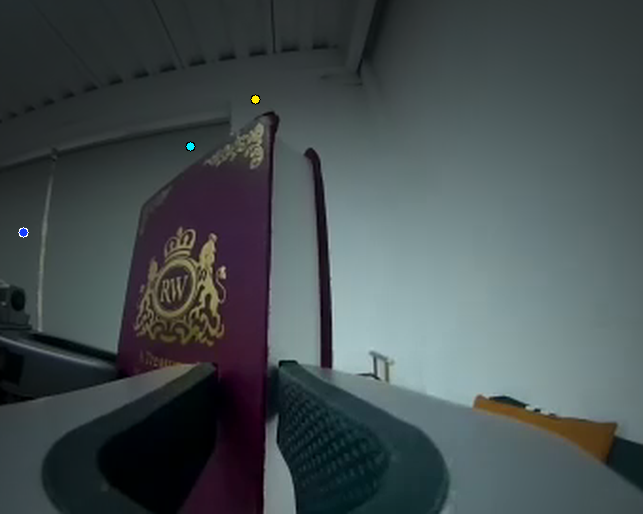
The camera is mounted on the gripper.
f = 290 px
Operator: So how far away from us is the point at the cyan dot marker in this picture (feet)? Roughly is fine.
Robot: 6 feet
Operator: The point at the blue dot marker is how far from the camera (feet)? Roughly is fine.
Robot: 5 feet
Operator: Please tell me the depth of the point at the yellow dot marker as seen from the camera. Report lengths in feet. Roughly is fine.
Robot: 6 feet
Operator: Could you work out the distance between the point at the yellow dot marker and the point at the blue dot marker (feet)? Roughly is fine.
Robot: 8 feet
